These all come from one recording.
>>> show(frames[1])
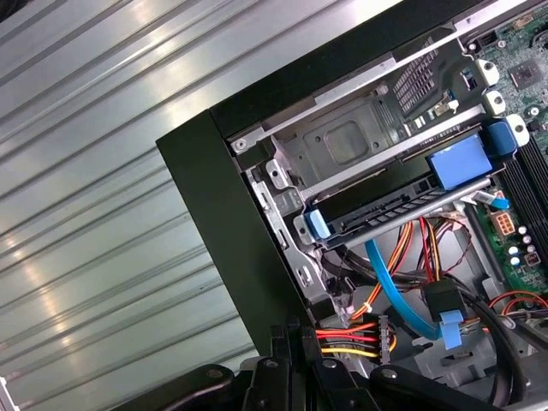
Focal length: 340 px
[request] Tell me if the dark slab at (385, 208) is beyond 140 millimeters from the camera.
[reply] yes
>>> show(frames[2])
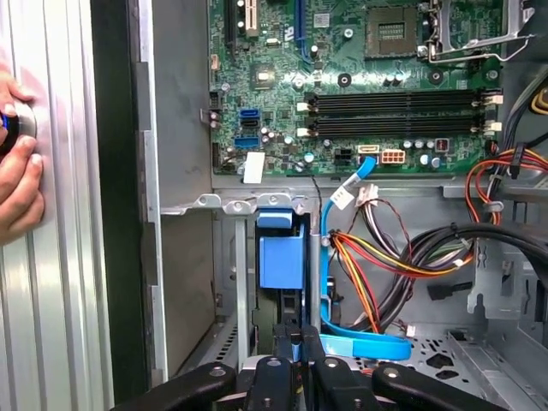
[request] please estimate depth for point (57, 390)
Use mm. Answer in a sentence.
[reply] It's 384 millimeters away.
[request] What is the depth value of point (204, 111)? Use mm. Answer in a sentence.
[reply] It's 299 millimeters away.
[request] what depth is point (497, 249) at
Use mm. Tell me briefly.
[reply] 249 millimeters, roughly.
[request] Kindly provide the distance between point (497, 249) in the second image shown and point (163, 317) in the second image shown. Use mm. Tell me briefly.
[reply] 236 millimeters
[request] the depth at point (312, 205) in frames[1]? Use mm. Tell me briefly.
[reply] Approximately 195 millimeters.
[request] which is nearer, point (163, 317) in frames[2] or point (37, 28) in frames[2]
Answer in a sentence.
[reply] Point (163, 317) in frames[2] is nearer the lens.
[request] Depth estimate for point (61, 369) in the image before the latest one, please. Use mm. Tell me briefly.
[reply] 402 millimeters or so.
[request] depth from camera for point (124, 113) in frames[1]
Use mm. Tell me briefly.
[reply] Somewhere near 372 millimeters.
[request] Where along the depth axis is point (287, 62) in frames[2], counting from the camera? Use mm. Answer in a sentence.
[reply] That's 298 millimeters.
